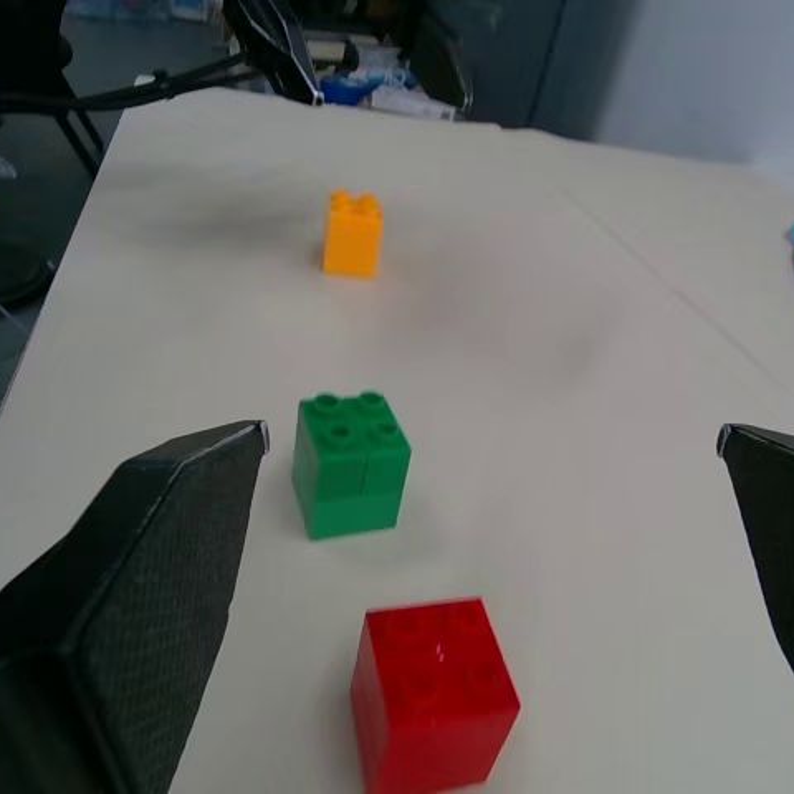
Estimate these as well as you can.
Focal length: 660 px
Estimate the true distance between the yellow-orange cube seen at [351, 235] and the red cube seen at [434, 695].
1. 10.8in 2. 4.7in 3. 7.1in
1. 10.8in
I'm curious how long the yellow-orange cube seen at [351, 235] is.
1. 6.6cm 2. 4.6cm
2. 4.6cm
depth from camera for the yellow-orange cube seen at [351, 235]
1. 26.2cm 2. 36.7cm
2. 36.7cm
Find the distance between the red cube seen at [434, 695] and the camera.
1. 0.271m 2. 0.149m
2. 0.149m
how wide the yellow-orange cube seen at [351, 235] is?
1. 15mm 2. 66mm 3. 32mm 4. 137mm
3. 32mm
